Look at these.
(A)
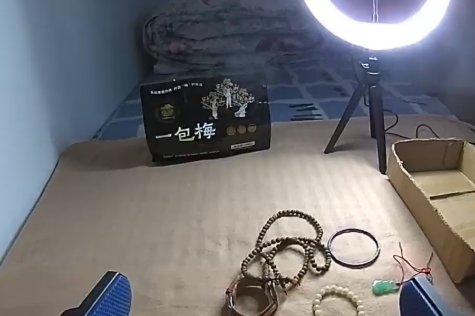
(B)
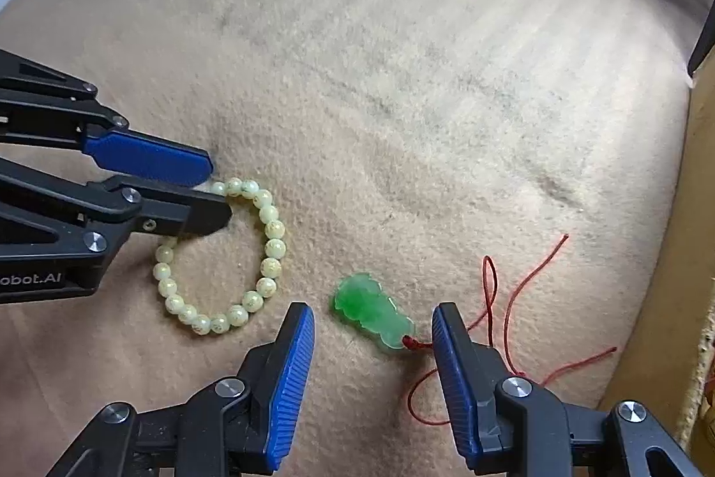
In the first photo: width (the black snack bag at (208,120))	155 mm
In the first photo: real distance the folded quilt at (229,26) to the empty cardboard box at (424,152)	917 mm
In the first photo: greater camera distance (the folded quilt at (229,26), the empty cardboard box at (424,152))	the folded quilt
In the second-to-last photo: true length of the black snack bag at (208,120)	237 mm
